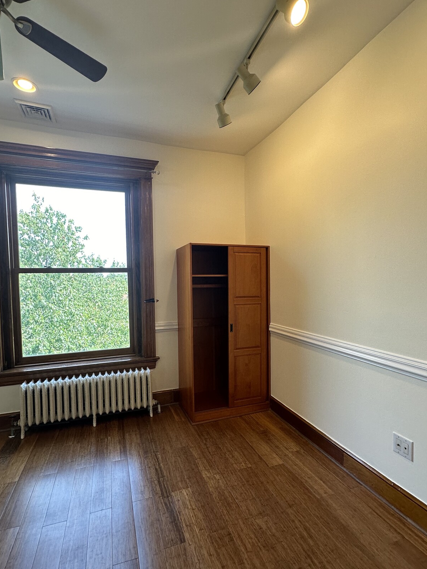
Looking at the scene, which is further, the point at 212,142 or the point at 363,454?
the point at 212,142

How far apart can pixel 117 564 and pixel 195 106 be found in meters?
3.01

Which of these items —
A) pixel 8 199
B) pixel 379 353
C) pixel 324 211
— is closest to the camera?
pixel 379 353

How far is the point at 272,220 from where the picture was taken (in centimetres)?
276

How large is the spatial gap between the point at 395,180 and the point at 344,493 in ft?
6.27

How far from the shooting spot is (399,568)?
1.23 metres

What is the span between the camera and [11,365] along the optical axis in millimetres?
2537

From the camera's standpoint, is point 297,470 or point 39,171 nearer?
point 297,470

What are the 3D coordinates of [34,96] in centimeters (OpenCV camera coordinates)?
(-139, -145, 216)

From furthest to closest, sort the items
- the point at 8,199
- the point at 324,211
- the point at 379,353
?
the point at 8,199
the point at 324,211
the point at 379,353

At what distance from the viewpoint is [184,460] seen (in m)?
2.01

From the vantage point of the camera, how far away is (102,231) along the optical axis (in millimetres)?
2841

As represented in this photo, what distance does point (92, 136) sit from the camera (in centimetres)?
272

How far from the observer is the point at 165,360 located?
2.98m

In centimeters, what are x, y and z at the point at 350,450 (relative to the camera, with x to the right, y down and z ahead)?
(95, 117, 189)

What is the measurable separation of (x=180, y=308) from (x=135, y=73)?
1967mm

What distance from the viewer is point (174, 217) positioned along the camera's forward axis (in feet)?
9.83

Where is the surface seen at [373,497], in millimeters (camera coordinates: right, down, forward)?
(980, 1315, 1651)

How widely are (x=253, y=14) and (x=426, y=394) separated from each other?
2243mm

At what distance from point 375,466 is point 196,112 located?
2.95m

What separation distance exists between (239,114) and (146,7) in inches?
43.3

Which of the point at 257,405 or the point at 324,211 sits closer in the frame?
the point at 324,211

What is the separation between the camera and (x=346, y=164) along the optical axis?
1.92m
